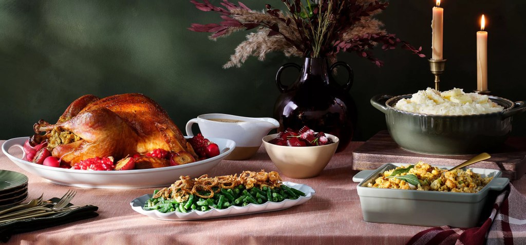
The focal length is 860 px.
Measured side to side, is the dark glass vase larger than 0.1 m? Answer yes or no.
Yes.
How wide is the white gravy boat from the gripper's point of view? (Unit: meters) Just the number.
0.11
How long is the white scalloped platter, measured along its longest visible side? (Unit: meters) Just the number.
0.35
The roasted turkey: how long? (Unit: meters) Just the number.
0.33
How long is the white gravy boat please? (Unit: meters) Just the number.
0.23
